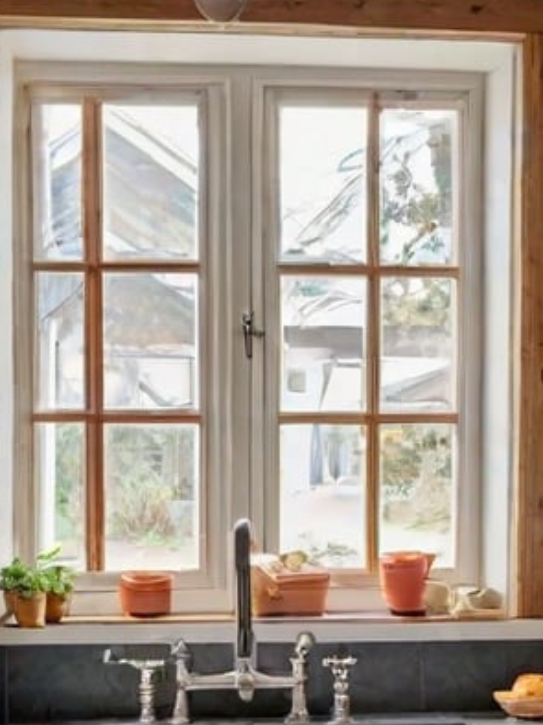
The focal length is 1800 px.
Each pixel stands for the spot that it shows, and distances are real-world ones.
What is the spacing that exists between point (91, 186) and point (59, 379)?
42cm

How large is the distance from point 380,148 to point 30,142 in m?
0.75

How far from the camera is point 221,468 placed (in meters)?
3.87

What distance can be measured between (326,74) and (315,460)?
2.73ft

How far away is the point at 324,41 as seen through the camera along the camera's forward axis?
148 inches

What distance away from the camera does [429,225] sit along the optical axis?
155 inches

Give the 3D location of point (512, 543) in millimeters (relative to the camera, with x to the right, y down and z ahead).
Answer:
(498, 375, 3689)

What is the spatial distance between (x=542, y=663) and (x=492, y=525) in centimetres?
33

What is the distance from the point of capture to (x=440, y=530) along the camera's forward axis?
3.92 metres

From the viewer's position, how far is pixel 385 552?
3.90 meters

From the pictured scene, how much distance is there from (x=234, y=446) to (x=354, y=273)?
458 mm

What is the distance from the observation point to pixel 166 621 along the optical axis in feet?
12.0

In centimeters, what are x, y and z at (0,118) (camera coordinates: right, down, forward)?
(-54, -49, 366)

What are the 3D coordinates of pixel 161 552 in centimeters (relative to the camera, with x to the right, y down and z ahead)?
(-24, 41, 388)

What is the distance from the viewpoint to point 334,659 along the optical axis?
360 cm

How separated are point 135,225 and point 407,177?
23.6 inches

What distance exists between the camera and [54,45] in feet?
12.4

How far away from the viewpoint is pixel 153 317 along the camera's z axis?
3902 mm
